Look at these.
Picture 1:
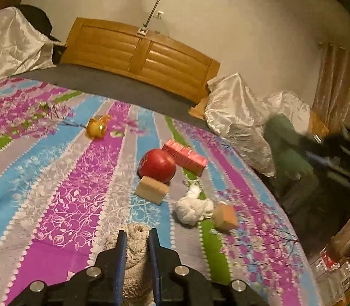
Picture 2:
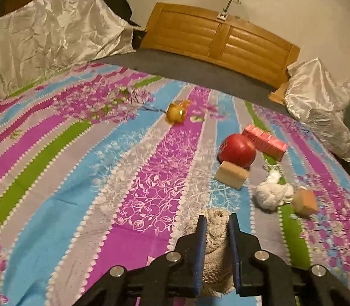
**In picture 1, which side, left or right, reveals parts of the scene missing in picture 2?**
right

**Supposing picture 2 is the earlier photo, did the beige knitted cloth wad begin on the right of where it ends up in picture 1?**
yes

